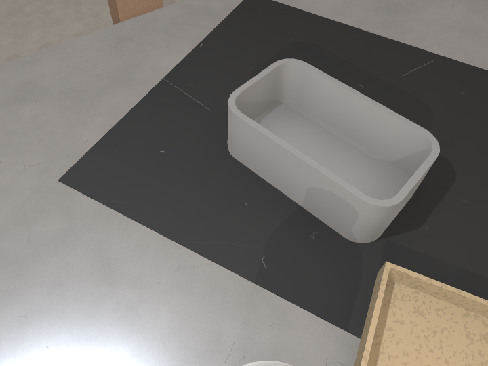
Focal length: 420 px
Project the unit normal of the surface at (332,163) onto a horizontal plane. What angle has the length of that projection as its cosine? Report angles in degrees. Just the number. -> 90
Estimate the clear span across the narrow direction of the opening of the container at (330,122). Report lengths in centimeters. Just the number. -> 7.7
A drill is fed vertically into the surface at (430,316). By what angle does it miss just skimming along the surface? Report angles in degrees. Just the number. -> 90
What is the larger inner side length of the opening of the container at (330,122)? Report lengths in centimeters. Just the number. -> 13.7
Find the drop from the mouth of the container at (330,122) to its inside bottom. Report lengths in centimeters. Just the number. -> 4.4
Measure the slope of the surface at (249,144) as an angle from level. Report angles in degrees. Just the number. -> 90
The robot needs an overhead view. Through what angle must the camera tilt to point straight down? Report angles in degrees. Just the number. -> 37
